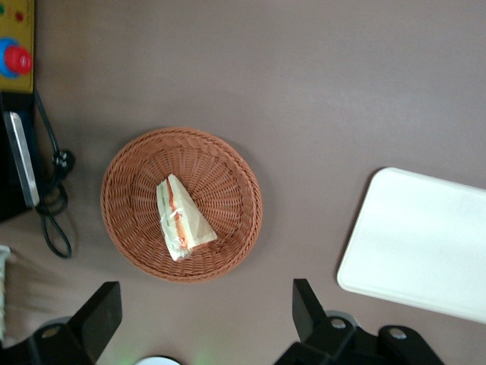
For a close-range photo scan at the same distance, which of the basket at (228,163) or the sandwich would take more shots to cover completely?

the basket

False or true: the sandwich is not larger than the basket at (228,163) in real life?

true

